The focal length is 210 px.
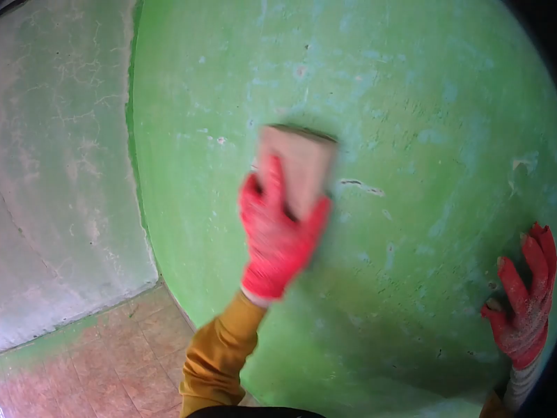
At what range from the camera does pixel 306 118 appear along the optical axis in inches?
10.21

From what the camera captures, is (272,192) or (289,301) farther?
(289,301)

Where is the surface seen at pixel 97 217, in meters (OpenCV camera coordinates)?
(-1.089, 0.041, 0.952)

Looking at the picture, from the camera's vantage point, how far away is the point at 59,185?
66.6 centimetres

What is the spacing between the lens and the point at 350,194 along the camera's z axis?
25.3 cm

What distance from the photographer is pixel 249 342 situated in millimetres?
260

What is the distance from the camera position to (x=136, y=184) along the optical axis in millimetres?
1073

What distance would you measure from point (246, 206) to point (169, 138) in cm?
47.0

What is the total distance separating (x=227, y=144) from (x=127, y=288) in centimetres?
177.8

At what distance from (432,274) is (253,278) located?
0.741 feet

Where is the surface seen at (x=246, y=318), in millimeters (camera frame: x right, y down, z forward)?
(-38, 142, 249)

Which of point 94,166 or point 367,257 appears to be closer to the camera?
point 367,257

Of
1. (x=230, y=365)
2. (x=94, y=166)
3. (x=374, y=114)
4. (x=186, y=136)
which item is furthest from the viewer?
(x=94, y=166)

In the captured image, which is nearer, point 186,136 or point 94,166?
point 186,136

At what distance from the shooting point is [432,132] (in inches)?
6.31

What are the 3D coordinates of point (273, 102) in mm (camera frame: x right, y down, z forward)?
(-4, -157, 286)

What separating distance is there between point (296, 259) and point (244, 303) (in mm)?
90

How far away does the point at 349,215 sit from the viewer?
0.261 m

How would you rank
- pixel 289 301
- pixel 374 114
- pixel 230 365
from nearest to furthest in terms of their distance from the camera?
pixel 374 114, pixel 230 365, pixel 289 301

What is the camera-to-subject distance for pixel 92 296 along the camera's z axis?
3.782ft

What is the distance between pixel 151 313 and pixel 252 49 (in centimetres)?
195.3

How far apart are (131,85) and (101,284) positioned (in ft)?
4.966

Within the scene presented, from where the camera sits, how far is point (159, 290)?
1729 mm
